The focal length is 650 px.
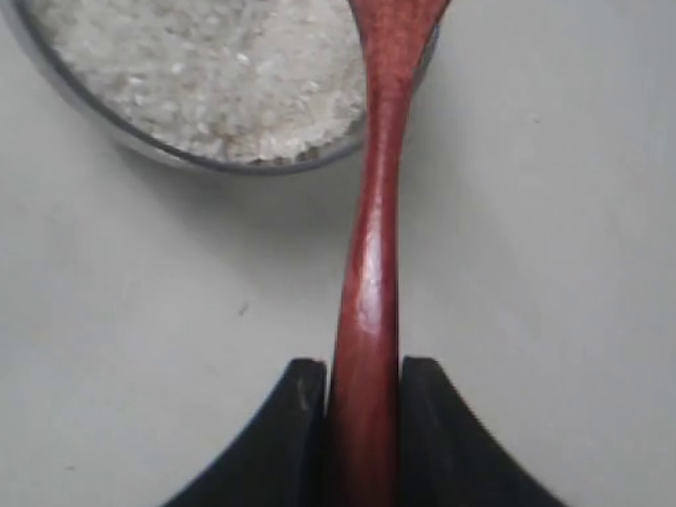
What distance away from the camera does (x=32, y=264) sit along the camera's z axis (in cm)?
21.9

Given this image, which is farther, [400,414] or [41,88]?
[41,88]

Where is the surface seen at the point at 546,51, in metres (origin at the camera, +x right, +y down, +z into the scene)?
(0.111, -0.108, 0.341)

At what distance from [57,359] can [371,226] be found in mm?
154

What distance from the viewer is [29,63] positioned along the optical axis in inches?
8.50

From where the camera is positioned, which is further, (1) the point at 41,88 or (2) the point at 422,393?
(1) the point at 41,88

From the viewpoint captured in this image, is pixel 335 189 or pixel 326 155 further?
pixel 335 189

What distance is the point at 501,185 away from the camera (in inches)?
12.93

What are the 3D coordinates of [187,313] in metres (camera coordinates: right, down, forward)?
(-0.055, 0.022, 0.246)

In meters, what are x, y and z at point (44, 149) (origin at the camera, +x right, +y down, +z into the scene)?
(-0.095, -0.034, 0.219)

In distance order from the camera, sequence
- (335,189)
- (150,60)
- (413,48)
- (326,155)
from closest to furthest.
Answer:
(413,48), (150,60), (326,155), (335,189)

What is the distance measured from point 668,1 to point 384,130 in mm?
364

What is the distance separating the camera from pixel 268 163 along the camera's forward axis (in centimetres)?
20.4

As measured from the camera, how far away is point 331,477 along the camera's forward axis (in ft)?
0.328

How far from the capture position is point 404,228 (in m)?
0.298

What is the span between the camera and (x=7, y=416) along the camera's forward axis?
0.713 ft

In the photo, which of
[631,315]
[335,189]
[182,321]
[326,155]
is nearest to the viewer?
[326,155]

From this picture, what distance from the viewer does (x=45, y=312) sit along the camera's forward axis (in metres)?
0.222

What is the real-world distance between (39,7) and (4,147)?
0.218ft

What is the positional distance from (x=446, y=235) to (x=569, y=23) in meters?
0.144

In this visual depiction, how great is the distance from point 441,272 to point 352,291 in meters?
0.208

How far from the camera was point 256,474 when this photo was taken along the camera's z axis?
8.0 centimetres

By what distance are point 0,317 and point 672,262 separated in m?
0.375
